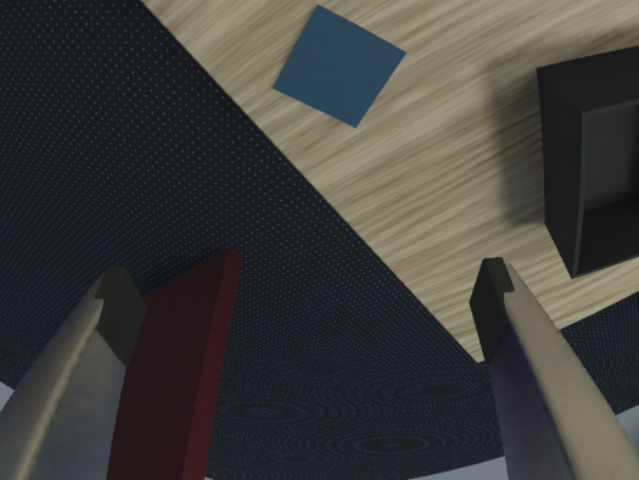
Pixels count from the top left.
- farther of the bin at pixel (x=627, y=150) and the spot at (x=261, y=370): spot at (x=261, y=370)
- the spot at (x=278, y=275) rearward offset from the tile at pixel (x=337, y=67) (m): 1.4
- camera-to-spot at (x=289, y=411) distance (m): 2.6
- which nearer the spot at (x=398, y=49) or the spot at (x=105, y=173): spot at (x=398, y=49)
